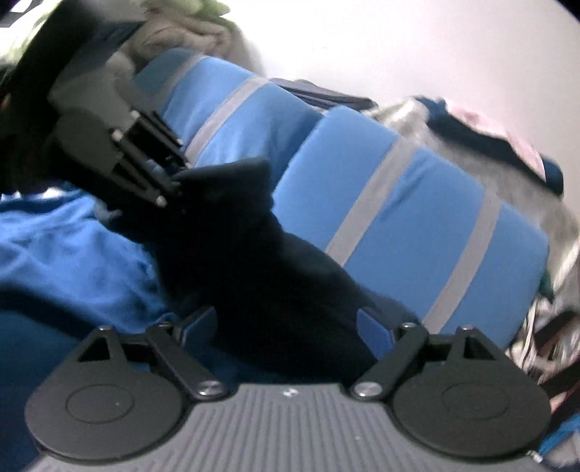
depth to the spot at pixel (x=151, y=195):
13.8 centimeters
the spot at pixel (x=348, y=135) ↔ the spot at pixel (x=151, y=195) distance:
46.6 centimeters
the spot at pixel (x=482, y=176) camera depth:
50.5 centimeters
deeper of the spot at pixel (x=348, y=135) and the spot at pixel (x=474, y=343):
the spot at pixel (x=348, y=135)
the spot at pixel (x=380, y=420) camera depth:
4.4 centimeters
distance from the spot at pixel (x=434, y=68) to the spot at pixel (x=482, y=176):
40.3 centimeters
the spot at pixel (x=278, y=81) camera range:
67.7 centimeters
